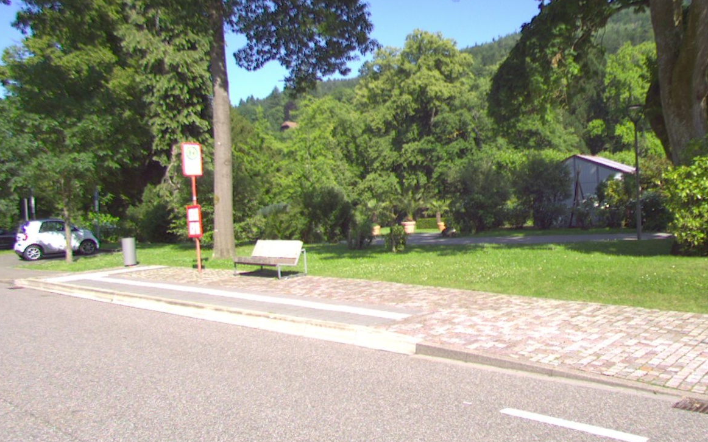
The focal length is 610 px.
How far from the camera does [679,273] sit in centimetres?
917

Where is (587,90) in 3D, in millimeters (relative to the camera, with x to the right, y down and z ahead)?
(6621, -3612, 16585)

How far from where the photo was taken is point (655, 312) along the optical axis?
770 cm

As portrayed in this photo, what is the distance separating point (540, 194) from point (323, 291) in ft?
61.4

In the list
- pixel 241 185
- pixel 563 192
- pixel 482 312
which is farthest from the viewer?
pixel 563 192

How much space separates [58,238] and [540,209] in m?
20.3

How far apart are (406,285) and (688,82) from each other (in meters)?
7.00

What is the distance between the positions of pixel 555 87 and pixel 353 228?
12119mm

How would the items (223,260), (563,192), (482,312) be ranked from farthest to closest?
(563,192) > (223,260) > (482,312)

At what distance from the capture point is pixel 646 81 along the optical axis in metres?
16.6

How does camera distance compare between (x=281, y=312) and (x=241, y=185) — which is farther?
(x=241, y=185)

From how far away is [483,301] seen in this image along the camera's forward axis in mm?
9083

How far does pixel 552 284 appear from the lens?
9.95 meters

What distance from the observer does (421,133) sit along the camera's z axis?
7518 cm

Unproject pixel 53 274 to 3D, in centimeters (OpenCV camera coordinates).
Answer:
(-872, 151, 1898)

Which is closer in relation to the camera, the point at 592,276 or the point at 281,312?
the point at 281,312

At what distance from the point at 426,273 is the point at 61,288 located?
332 inches

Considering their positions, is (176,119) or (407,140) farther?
(407,140)

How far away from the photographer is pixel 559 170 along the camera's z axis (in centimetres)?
2745

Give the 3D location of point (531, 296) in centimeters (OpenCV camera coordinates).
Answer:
(281, 116, 937)

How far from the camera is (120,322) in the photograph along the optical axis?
1028cm

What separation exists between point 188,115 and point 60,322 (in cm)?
3357

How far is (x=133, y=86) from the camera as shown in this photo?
149 feet
